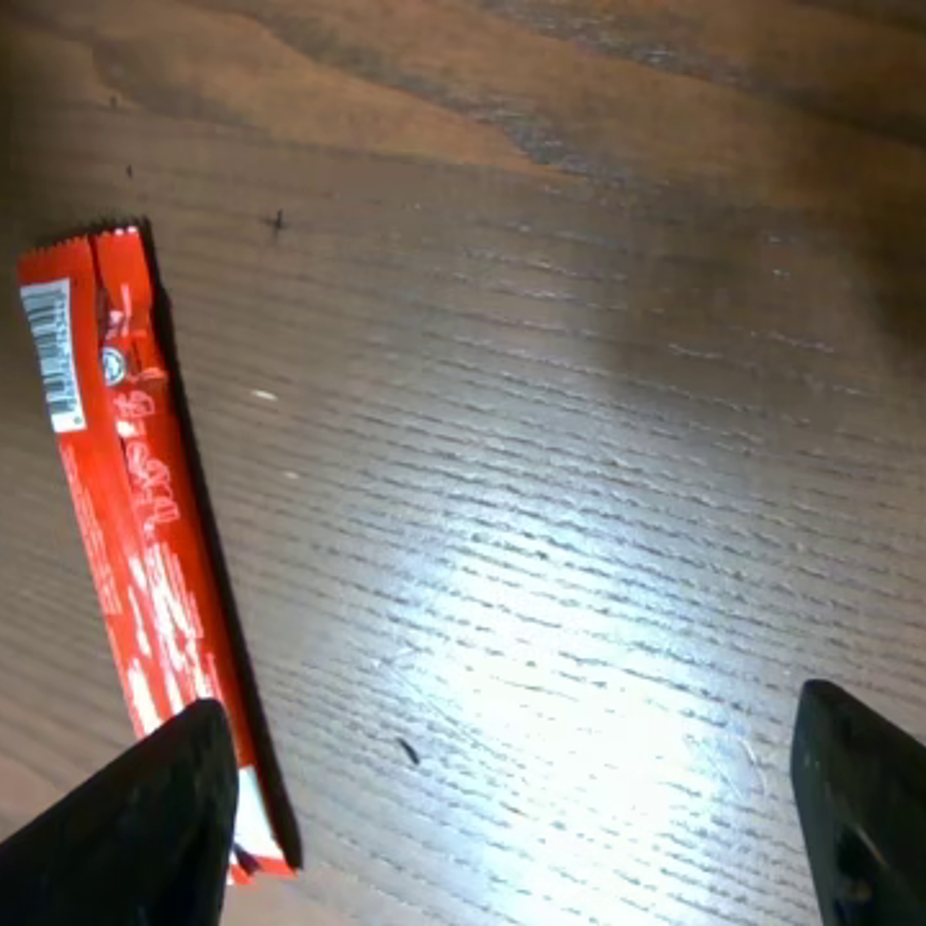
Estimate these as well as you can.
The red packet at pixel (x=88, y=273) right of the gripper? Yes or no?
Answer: No.
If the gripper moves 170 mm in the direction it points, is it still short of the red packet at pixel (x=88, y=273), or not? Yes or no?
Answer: No.
